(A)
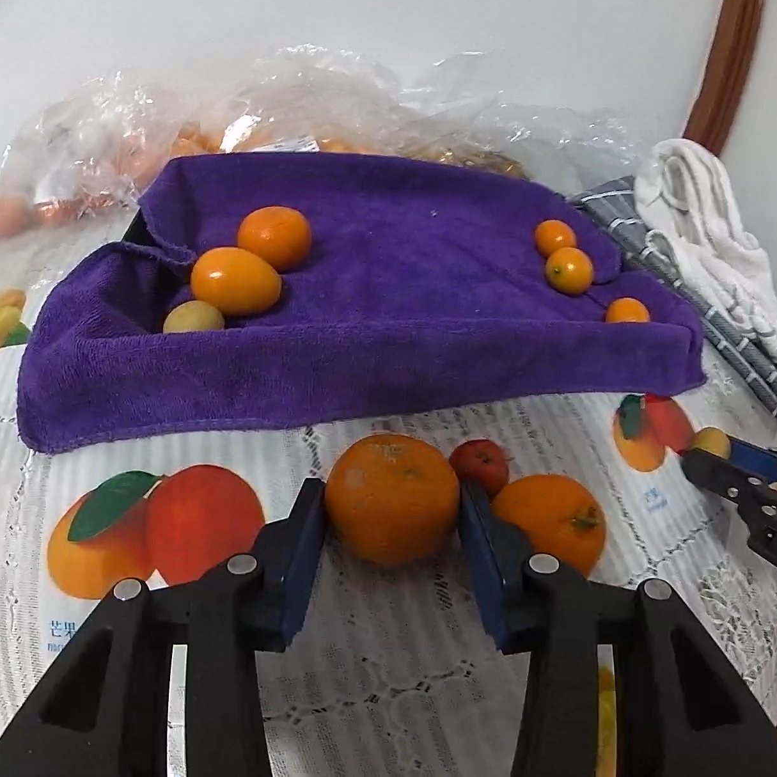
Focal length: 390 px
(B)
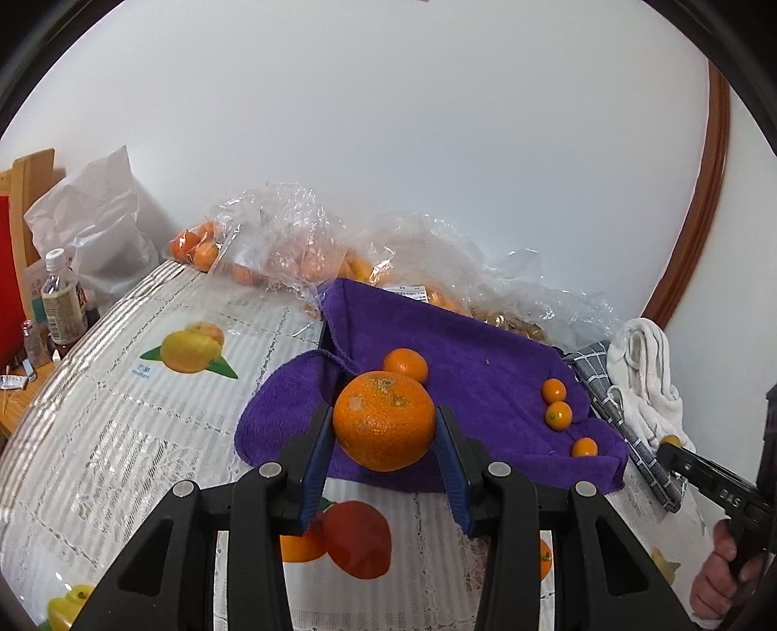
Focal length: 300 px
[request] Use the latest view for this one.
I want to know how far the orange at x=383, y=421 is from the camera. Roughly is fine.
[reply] The depth is 10 cm.
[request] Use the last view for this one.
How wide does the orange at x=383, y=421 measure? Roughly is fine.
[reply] About 4 cm.
